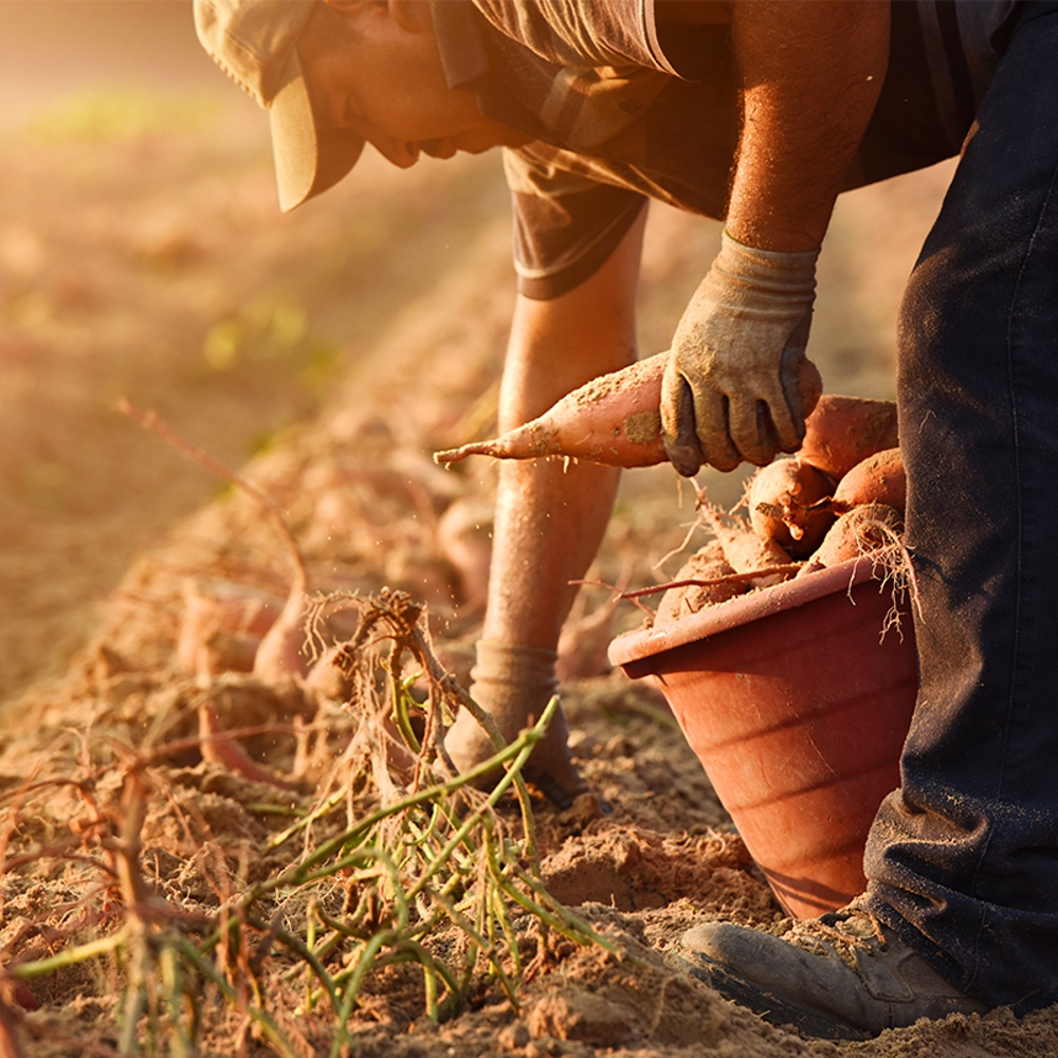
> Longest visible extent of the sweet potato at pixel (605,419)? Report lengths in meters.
approx. 0.344 m
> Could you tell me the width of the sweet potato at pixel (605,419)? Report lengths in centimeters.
approx. 7.4 cm
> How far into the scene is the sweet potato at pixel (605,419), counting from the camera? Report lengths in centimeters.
approx. 149.1 cm
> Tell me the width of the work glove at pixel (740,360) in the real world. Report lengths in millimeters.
approx. 107 mm
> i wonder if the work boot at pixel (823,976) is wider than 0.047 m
yes
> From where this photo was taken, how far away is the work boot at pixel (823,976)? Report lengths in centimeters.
approx. 131.2 cm
